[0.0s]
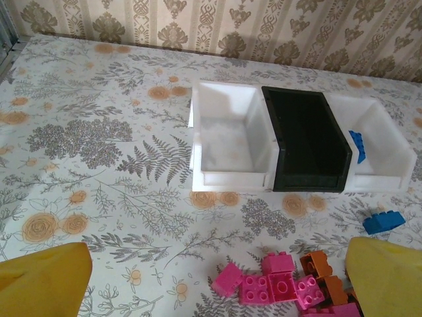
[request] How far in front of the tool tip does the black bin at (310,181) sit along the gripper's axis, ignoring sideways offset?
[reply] 272 millimeters
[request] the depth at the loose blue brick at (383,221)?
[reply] 383 millimeters
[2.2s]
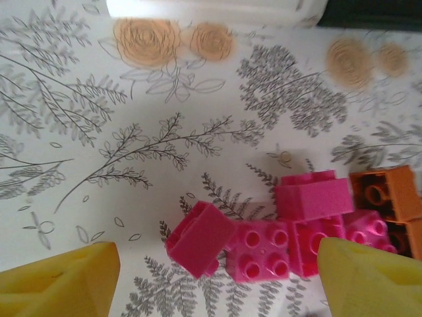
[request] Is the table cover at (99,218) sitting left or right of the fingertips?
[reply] Left
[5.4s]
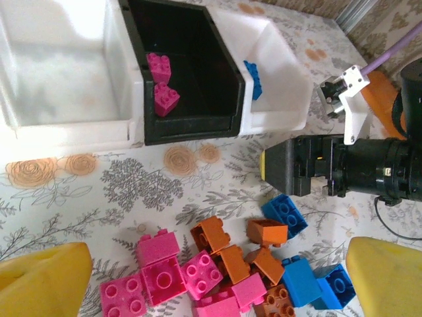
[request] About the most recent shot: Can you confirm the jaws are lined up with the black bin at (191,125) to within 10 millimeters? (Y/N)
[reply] N
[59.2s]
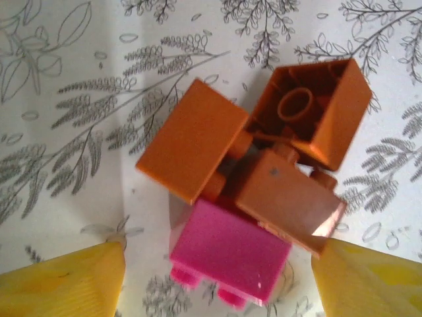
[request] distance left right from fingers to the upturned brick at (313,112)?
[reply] Right 31 millimeters
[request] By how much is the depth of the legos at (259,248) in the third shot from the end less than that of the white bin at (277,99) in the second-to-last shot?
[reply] 271 millimeters
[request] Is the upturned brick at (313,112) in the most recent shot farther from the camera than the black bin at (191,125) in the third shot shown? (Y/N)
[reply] N
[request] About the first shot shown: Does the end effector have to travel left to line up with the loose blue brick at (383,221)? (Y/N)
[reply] N
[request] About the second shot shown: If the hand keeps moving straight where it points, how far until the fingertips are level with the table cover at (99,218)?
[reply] 43 millimeters
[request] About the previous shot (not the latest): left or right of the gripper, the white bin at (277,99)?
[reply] Right
